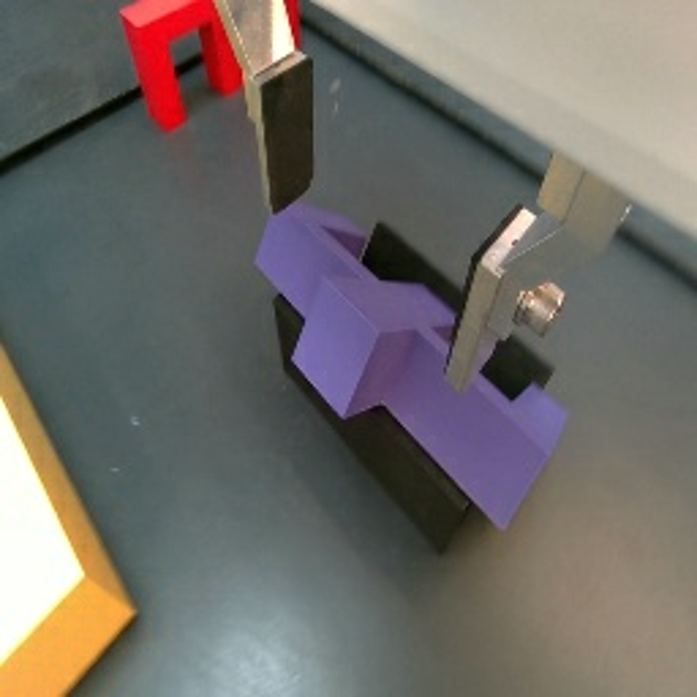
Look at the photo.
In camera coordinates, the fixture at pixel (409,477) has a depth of 19.6 cm.
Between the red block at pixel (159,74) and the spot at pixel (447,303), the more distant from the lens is the red block at pixel (159,74).
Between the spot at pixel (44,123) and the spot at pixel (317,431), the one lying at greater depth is the spot at pixel (44,123).
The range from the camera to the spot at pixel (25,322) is 27.8 cm.
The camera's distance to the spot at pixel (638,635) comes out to 19.5 cm.
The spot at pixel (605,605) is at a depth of 20.1 cm.
